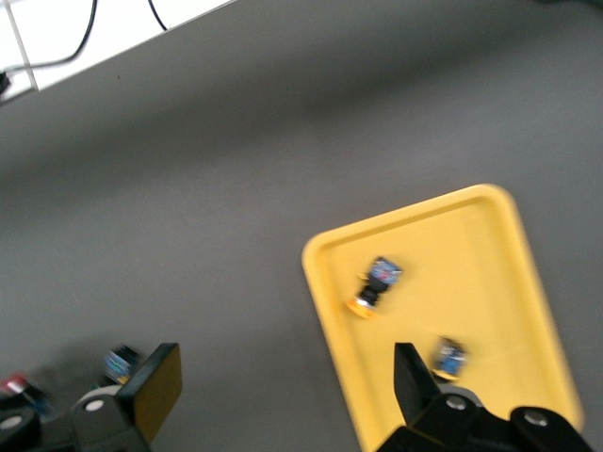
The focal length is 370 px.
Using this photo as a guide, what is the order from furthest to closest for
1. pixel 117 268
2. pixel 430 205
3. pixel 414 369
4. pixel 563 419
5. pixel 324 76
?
pixel 117 268, pixel 324 76, pixel 430 205, pixel 414 369, pixel 563 419

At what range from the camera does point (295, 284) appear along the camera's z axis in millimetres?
517

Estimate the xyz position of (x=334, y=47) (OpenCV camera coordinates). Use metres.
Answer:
(0.041, -0.241, 0.486)

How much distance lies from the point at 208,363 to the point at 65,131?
0.421 m

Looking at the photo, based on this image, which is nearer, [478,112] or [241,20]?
[478,112]

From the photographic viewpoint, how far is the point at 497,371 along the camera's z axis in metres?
0.478

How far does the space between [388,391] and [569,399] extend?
0.216 meters

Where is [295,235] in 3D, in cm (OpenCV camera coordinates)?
(-1.2, 1.2, 51.2)

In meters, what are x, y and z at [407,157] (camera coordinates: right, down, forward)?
(0.136, -0.092, 0.480)

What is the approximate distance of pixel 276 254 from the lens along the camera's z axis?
1.700ft

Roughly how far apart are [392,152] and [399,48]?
0.134m

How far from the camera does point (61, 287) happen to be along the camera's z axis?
58.1cm

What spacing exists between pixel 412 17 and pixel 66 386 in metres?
0.761

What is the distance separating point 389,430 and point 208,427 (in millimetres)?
270

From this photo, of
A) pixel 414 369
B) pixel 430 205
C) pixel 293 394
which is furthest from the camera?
pixel 293 394

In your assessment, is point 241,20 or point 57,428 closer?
point 57,428

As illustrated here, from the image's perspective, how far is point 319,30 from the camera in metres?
0.488

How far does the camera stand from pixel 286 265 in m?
0.517

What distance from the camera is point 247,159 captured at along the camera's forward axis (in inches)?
20.31

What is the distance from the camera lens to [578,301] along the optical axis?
0.457m

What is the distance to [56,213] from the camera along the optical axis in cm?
57.4

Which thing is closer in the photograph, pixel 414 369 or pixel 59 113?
pixel 414 369

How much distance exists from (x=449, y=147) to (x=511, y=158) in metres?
0.076
